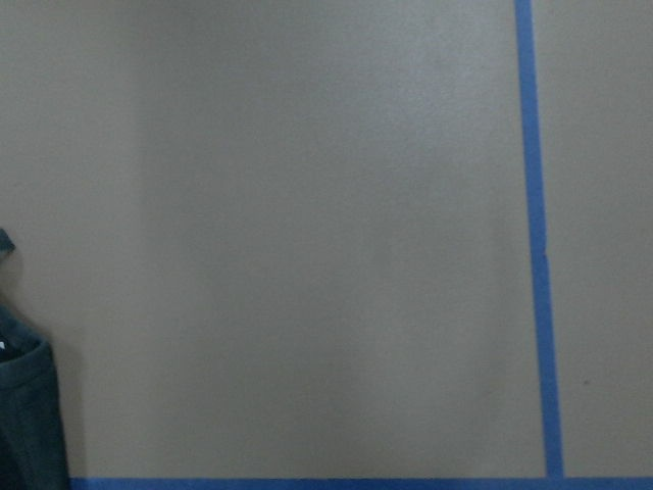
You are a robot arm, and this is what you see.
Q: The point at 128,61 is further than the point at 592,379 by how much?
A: Roughly 4.2 cm farther from the camera.
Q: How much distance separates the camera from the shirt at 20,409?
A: It's 27.7 cm away.
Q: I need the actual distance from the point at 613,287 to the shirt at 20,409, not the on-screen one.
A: That's roughly 35.3 cm.
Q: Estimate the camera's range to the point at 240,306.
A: Around 28.7 cm.
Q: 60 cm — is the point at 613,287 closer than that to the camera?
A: yes
